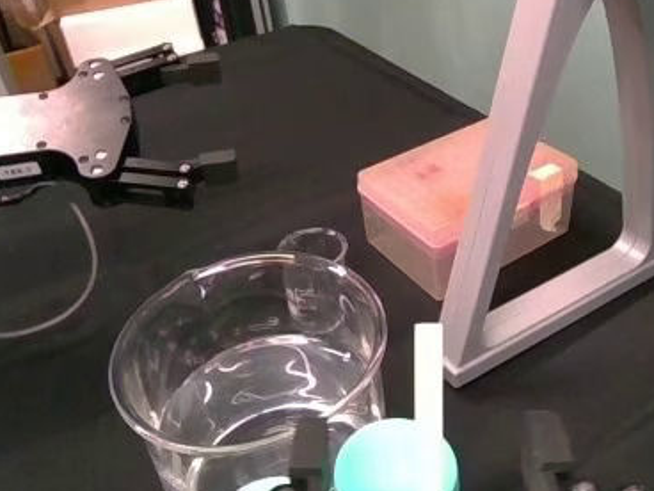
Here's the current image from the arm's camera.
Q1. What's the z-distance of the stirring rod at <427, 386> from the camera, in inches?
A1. From the lens, the stirring rod at <427, 386> is about 6.8 inches away.

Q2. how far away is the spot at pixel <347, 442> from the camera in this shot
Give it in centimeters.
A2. The spot at pixel <347, 442> appears at a camera distance of 20.3 centimeters.

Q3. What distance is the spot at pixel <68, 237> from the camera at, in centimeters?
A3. The distance between the lens and the spot at pixel <68, 237> is 52.2 centimeters.

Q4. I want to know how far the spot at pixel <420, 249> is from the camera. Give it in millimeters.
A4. In camera coordinates, the spot at pixel <420, 249> has a depth of 405 millimeters.

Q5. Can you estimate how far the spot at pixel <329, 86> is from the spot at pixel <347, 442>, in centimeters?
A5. Between the spot at pixel <347, 442> and the spot at pixel <329, 86>, the distance is 51.1 centimeters.

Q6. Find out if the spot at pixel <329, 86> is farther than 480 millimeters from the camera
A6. Yep

